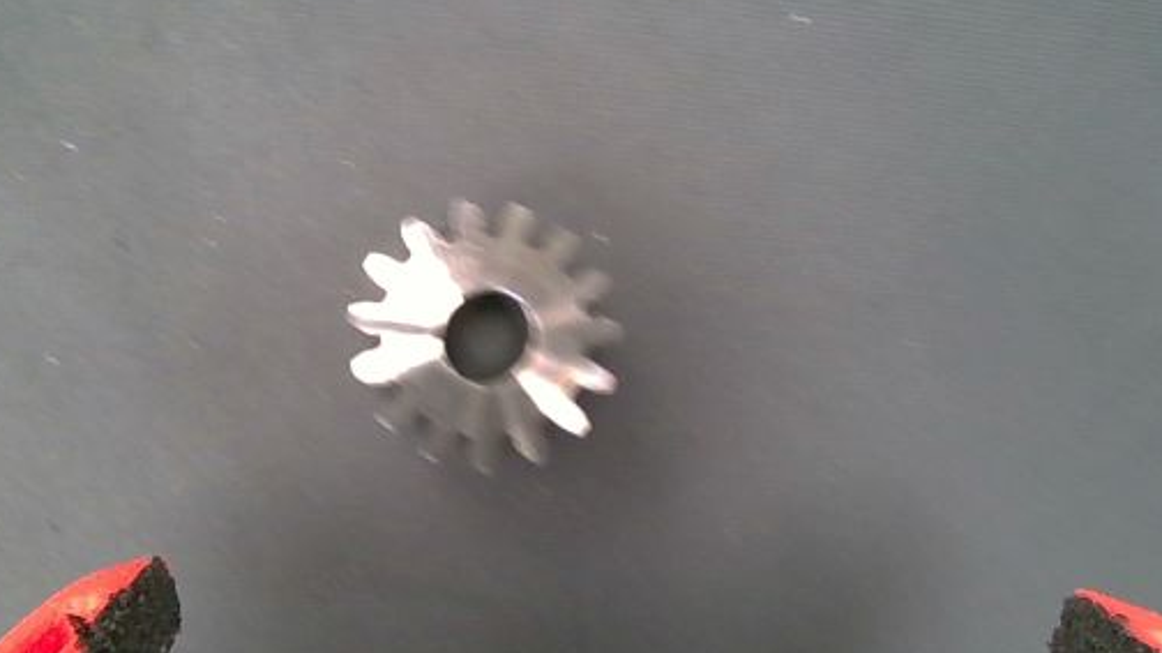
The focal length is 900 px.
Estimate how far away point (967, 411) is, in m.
0.181
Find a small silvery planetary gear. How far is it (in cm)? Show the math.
Position in the image: (487, 326)
Endpoints: (354, 326), (598, 347)
Apparent size = √((598 − 354)² + (347 − 326)²) = 245 px
Actual size ≈ 3.8 cm
Depth = focal length × actual size / apparent size = 900 × 3.8 / 245 = 14.0 cm
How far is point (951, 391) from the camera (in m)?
0.180
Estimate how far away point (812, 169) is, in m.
0.170
